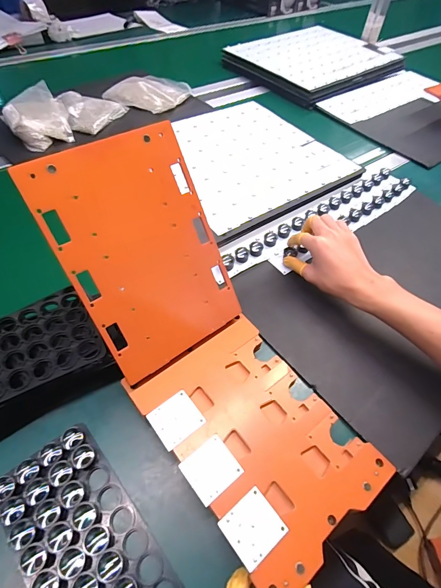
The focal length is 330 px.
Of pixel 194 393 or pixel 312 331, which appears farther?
pixel 312 331

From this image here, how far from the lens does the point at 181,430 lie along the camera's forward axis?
340 millimetres

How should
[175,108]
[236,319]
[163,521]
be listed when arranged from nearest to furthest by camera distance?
[163,521] < [236,319] < [175,108]

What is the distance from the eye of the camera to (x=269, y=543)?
0.288 m

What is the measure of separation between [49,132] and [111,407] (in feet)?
1.956

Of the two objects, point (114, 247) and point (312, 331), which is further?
point (312, 331)

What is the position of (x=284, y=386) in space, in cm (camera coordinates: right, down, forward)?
(7.3, 10.5, 37.6)

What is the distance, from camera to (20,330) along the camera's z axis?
36.5 centimetres

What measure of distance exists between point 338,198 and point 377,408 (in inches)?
15.01

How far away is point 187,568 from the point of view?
0.305m

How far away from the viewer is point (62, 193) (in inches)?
11.63

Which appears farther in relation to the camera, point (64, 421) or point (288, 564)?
point (64, 421)

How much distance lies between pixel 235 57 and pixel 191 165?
550 mm

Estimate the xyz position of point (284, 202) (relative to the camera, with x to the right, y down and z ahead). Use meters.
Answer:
(0.119, -0.170, 0.611)

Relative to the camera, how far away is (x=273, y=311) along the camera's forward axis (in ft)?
1.542

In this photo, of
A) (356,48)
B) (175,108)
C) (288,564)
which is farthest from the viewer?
(356,48)

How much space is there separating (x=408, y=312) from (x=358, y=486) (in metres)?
0.205

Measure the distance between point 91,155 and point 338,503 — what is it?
400mm

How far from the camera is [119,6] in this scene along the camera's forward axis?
2.009 meters

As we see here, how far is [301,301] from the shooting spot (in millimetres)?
493

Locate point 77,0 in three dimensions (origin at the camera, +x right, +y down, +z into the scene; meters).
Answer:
(-0.908, -1.858, 2.089)

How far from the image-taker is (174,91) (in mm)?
822

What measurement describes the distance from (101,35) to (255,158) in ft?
2.946
